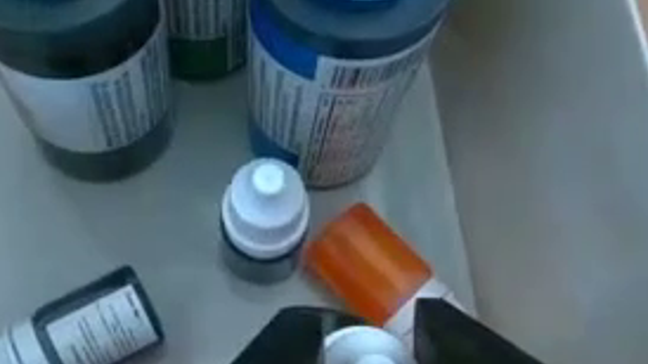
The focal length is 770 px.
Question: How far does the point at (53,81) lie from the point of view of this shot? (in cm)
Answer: Around 13.2 cm.

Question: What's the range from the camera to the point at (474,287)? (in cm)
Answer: Depth: 18.5 cm.

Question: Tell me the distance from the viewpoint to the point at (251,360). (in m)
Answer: 0.084 m, roughly.

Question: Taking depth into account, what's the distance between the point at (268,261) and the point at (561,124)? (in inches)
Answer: roughly 2.5 in

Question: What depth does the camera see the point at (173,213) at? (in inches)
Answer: About 7.2 in.

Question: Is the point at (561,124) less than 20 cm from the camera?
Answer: yes

